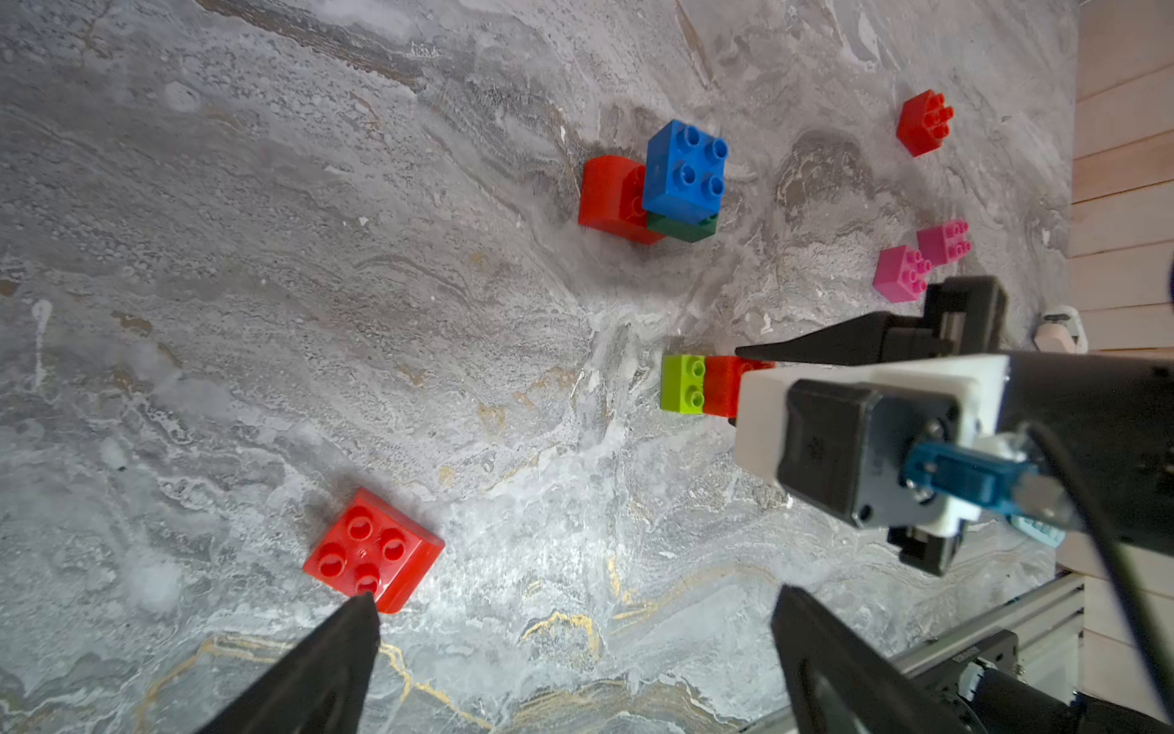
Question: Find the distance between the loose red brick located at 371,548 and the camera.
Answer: roughly 16.7 cm

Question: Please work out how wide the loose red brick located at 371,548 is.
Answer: roughly 4.5 cm

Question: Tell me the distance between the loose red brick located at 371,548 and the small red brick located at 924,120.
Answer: roughly 47.3 cm

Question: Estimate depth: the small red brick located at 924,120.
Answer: roughly 32.9 cm

